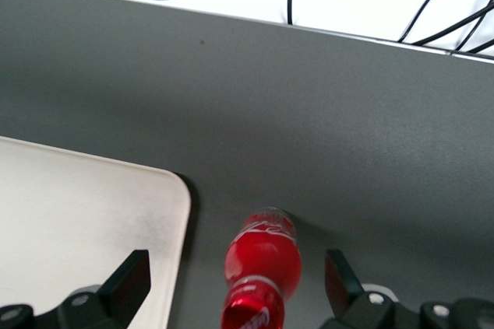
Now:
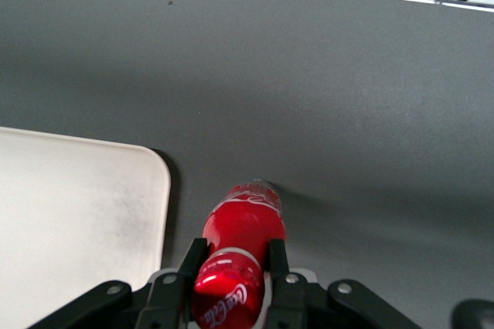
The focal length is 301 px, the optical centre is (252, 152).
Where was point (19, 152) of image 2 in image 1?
[55, 168]
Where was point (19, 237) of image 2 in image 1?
[46, 247]
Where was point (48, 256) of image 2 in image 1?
[71, 267]
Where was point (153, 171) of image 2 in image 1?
[175, 194]
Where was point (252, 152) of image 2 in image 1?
[268, 182]
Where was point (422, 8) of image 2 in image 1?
[434, 58]
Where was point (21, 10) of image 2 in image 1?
[71, 43]
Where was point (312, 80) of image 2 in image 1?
[327, 118]
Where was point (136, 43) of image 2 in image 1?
[169, 76]
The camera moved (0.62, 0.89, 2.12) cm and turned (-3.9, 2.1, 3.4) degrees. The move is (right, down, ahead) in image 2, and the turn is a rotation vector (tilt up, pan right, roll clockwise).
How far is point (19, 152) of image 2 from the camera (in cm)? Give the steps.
In image 1: (55, 168)
Lens distortion: small
Without the rotation = (55, 168) rotated by (3.9, -2.1, -3.4) degrees = (40, 160)
Shift in x = 40 − 19 = 21 px
Pixels from centre = 40 − 252 = -212 px
Depth = (focal length × move right − pixels from centre × move ahead) ÷ shift = (301 × 0.62 − (-212) × 2.12) ÷ 21 = (186.62 − (-449.44)) ÷ 21 = 636.06 ÷ 21 = 30.3 cm
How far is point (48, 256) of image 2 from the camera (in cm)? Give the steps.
In image 1: (71, 267)
Lens distortion: small
Without the rotation = (71, 267) rotated by (3.9, -2.1, -3.4) degrees = (67, 257)
Shift in x = 67 − 48 = 19 px
Pixels from centre = 67 − 252 = -185 px
Depth = (focal length × move right − pixels from centre × move ahead) ÷ shift = (301 × 0.62 − (-185) × 2.12) ÷ 19 = (186.62 − (-392.2)) ÷ 19 = 578.82 ÷ 19 = 30.5 cm
